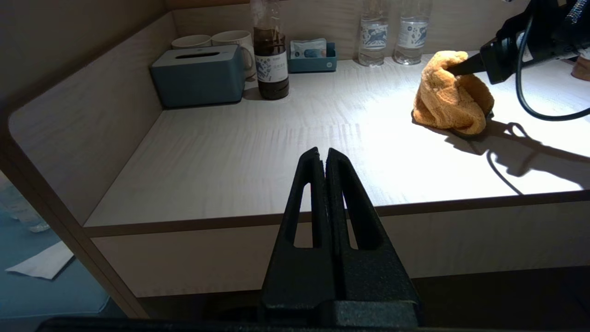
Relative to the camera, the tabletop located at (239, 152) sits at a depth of 481 millimetres.
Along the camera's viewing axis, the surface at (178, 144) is 512 millimetres out.
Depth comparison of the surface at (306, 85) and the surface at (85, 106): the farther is the surface at (306, 85).
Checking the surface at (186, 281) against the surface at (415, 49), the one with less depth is the surface at (186, 281).
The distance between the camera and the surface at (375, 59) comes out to 725 millimetres.
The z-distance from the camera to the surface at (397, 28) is 718 millimetres.
